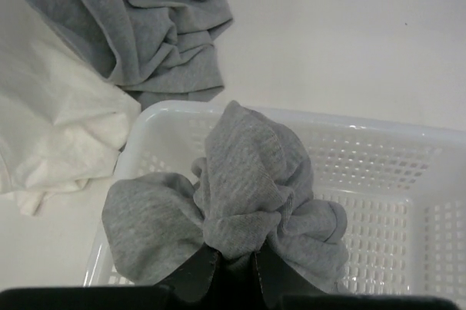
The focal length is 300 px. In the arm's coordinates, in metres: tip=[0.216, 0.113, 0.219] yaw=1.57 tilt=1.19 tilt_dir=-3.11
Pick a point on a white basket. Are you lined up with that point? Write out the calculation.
White basket: at (412, 186)
Going straight down, the gripper lands at: (238, 227)
Offset right in the image ≈ 0.177 m
Offset up in the image ≈ 0.078 m
Image right, in the arm's axes = (cos(yaw), sin(yaw)) = (cos(1.57), sin(1.57)) = (0.001, 1.000)
Image up, in the arm's axes = (-sin(yaw), cos(yaw)) = (-1.000, 0.001)
Move = offset right × image right + offset up × image up = 0.177 × (0.001, 1.000) + 0.078 × (-1.000, 0.001) = (-0.078, 0.177) m
New position = tip + move = (0.216, 0.113) + (-0.078, 0.177) = (0.138, 0.290) m
Length of the move = √((-0.078)² + 0.177²) = 0.193 m
Lined up (within 0.02 m)? 0.193 ≥ 0.02, so no
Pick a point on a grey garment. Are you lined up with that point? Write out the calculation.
Grey garment: at (151, 46)
Going straight down, the gripper lands at: (238, 227)
Offset right in the image ≈ -0.129 m
Offset up in the image ≈ 0.263 m
Image right, in the arm's axes = (cos(yaw), sin(yaw)) = (cos(1.57), sin(1.57)) = (0.001, 1.000)
Image up, in the arm's axes = (-sin(yaw), cos(yaw)) = (-1.000, 0.001)
Move = offset right × image right + offset up × image up = -0.129 × (0.001, 1.000) + 0.263 × (-1.000, 0.001) = (-0.263, -0.129) m
New position = tip + move = (0.216, 0.113) + (-0.263, -0.129) = (-0.047, -0.016) m
Length of the move = √((-0.263)² + (-0.129)²) = 0.293 m
Lined up (within 0.02 m)? 0.293 ≥ 0.02, so no
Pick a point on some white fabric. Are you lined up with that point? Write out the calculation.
White fabric: at (65, 120)
Going straight down, the gripper lands at: (238, 227)
Offset right in the image ≈ -0.217 m
Offset up in the image ≈ 0.155 m
Image right, in the arm's axes = (cos(yaw), sin(yaw)) = (cos(1.57), sin(1.57)) = (0.001, 1.000)
Image up, in the arm's axes = (-sin(yaw), cos(yaw)) = (-1.000, 0.001)
Move = offset right × image right + offset up × image up = -0.217 × (0.001, 1.000) + 0.155 × (-1.000, 0.001) = (-0.155, -0.217) m
New position = tip + move = (0.216, 0.113) + (-0.155, -0.217) = (0.061, -0.104) m
Length of the move = √((-0.155)² + (-0.217)²) = 0.267 m
Lined up (within 0.02 m)? 0.267 ≥ 0.02, so no
